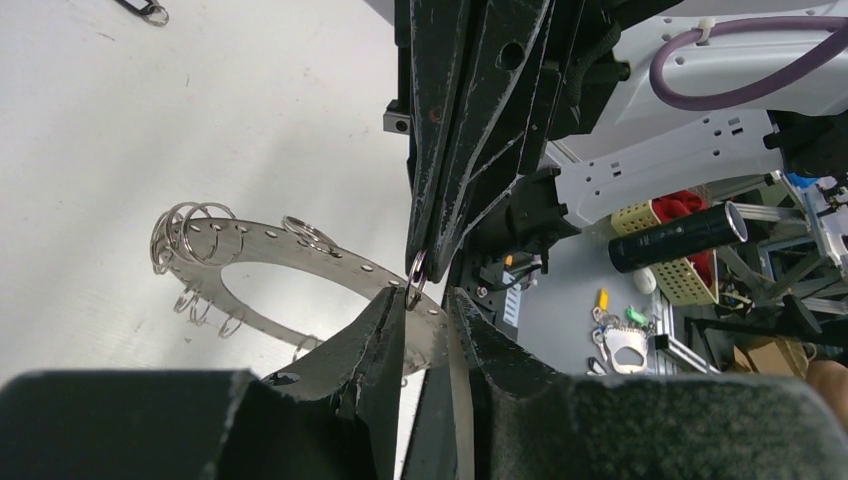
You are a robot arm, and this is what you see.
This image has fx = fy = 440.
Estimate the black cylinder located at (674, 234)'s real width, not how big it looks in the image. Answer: 6.5cm
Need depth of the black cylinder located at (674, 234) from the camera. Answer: 73.8cm
